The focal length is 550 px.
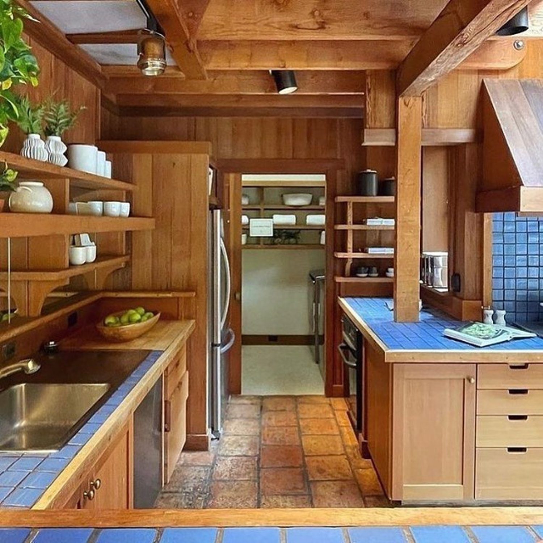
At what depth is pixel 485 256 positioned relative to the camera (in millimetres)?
3414

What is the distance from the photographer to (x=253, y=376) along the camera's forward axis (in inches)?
218

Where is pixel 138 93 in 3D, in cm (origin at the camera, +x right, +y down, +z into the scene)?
(-93, -124, 381)

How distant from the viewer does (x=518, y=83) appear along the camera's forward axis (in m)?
3.36

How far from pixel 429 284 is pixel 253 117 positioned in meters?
1.97

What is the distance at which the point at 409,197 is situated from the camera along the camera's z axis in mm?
3301

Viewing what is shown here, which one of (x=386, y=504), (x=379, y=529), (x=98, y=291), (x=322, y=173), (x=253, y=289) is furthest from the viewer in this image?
(x=253, y=289)

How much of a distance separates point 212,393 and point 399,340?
1545 millimetres

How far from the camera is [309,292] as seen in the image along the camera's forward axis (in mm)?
6895

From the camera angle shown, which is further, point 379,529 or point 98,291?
point 98,291

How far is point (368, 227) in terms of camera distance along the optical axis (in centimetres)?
439

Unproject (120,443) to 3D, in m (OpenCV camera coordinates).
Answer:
(-0.55, 0.62, 1.97)

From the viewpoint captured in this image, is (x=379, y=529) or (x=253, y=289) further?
(x=253, y=289)

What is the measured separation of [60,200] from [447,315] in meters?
2.53

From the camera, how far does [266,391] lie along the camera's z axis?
505 centimetres

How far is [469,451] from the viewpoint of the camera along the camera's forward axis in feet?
8.84

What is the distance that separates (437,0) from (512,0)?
31.6 inches

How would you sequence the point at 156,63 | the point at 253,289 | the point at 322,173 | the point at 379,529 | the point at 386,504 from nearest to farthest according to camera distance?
the point at 379,529 < the point at 156,63 < the point at 386,504 < the point at 322,173 < the point at 253,289

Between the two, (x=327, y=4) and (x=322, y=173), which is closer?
(x=327, y=4)

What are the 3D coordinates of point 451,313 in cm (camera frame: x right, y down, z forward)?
(120, 28, 365)

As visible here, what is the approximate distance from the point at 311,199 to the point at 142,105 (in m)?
3.06

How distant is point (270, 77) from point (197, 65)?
3.14 feet

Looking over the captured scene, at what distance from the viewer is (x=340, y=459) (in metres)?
3.51
